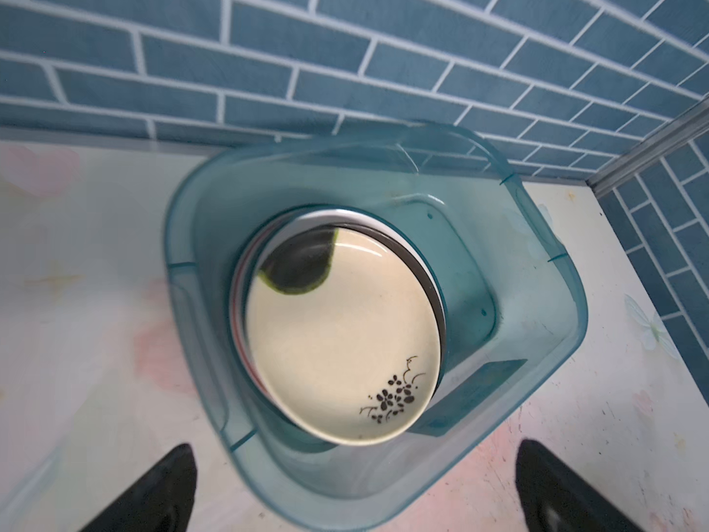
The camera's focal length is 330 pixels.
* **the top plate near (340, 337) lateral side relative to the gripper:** Left.
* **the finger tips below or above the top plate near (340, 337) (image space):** Below.
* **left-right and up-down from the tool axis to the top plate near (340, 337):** Left: 1.2 cm, down: 8.1 cm.
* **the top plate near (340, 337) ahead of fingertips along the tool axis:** 14.4 cm.
